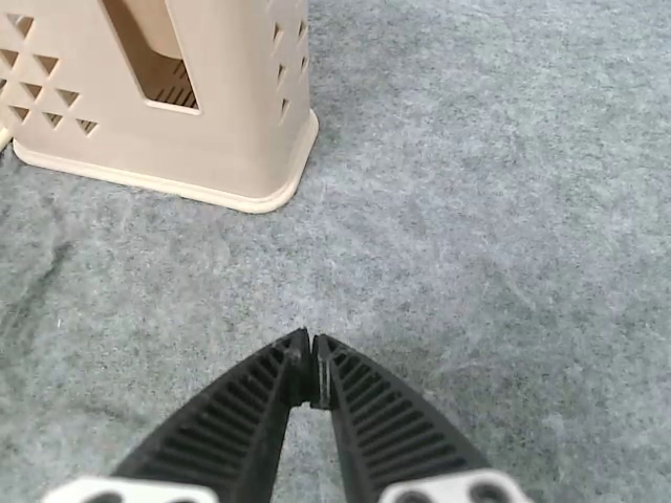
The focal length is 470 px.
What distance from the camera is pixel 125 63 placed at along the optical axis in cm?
15.6

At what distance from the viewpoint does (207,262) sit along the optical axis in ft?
0.65

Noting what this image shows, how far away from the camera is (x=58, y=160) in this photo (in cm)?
21.6

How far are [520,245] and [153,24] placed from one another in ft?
0.53

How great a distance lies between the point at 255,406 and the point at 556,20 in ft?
0.96

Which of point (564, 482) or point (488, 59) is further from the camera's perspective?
point (488, 59)

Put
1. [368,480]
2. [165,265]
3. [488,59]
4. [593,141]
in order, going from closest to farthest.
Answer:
1. [368,480]
2. [165,265]
3. [593,141]
4. [488,59]

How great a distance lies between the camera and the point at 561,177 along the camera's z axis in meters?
0.22

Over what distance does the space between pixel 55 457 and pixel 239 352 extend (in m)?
0.07

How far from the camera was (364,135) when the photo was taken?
23.5 cm

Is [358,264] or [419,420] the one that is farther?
[358,264]

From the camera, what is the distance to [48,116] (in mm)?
196

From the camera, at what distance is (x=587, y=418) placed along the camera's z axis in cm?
17.0

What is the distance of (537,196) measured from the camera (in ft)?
0.71

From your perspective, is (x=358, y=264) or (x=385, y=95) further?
(x=385, y=95)

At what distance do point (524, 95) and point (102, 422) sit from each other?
24.5 centimetres

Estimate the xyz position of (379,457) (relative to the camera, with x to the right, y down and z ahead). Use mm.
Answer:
(6, 36, 84)

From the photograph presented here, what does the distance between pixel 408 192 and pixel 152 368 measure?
0.13m

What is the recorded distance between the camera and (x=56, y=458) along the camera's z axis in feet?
0.53

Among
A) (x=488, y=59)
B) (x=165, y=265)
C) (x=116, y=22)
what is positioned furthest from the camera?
(x=488, y=59)

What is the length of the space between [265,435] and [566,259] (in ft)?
0.52

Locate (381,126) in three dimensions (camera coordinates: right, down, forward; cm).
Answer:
(1.7, -6.4, 23.9)

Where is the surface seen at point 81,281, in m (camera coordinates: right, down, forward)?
(-0.108, 0.012, 0.192)
